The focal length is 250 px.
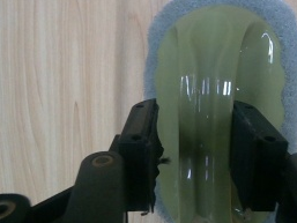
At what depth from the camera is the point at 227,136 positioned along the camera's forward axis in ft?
0.30

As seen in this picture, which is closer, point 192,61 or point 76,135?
point 192,61

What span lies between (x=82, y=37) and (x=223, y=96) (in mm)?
161

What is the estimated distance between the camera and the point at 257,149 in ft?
0.23

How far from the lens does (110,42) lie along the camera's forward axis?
0.660 ft

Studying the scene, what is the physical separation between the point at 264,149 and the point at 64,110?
0.20m

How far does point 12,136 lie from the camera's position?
0.29 m

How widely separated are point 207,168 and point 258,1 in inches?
2.88

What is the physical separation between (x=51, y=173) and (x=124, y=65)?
145 millimetres

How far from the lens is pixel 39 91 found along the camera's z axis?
0.25 meters

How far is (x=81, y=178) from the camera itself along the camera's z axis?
6.6 cm

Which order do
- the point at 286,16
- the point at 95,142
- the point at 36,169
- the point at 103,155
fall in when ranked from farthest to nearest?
the point at 36,169, the point at 95,142, the point at 286,16, the point at 103,155

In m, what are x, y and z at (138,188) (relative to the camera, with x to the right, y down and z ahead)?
(-0.003, 0.024, 0.078)

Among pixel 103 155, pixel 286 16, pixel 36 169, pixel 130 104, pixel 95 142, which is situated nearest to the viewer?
pixel 103 155

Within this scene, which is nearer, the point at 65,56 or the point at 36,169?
the point at 65,56

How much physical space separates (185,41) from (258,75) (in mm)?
34

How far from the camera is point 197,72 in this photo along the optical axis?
0.299 ft

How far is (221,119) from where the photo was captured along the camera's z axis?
9.0cm

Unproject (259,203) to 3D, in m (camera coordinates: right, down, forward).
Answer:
(0.035, 0.029, 0.075)

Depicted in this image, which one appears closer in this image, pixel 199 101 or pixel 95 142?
pixel 199 101

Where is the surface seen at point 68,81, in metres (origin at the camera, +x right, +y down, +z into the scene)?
(-0.071, -0.027, 0.231)

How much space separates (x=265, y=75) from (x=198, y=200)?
0.187 feet

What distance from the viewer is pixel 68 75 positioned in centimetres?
23.0
